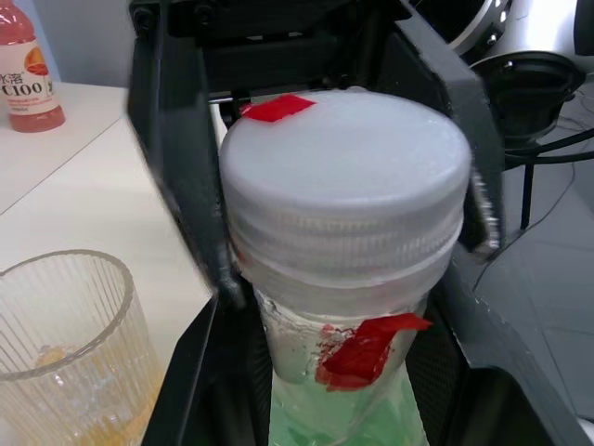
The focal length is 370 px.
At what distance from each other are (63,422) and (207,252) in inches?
6.02

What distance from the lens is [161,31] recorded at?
8.1 cm

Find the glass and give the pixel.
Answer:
(65, 354)

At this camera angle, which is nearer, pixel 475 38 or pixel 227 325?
pixel 227 325

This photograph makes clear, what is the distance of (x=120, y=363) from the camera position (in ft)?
0.518

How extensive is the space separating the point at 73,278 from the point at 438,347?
0.179 m

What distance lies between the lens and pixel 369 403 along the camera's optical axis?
0.075 metres

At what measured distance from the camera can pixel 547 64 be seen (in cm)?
17.6

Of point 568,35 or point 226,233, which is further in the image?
point 568,35

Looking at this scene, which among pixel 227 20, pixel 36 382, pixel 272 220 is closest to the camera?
pixel 272 220

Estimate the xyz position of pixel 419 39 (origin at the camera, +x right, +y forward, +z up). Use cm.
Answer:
(2.6, 7.6, 3.8)

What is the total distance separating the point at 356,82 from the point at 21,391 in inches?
6.53

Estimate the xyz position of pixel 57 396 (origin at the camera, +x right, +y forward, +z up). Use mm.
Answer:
(-96, 146, -69)

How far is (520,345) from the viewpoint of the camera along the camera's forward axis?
5.9cm

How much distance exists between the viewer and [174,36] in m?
0.085

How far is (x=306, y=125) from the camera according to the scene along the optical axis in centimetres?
5.8

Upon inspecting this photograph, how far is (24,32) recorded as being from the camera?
44.3cm

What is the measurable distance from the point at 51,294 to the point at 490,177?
19.6 centimetres
